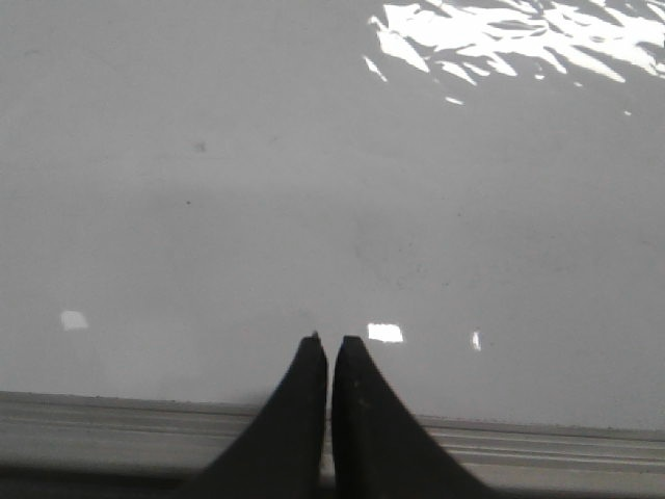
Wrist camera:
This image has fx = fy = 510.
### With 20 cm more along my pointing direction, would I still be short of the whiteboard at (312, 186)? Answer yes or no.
No.

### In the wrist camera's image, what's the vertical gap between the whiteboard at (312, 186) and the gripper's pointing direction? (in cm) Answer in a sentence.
To line the gripper up with the whiteboard at (312, 186) in its own frame, it must move 2.6 cm up.

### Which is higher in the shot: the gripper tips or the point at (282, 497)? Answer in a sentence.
The gripper tips are higher in the shot.

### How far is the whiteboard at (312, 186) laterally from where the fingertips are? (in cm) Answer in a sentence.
The TCP must translate sideways to align with the whiteboard at (312, 186), by 0.5 cm left.

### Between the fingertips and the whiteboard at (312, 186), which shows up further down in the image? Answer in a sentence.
In the image, the fingertips appear further down.

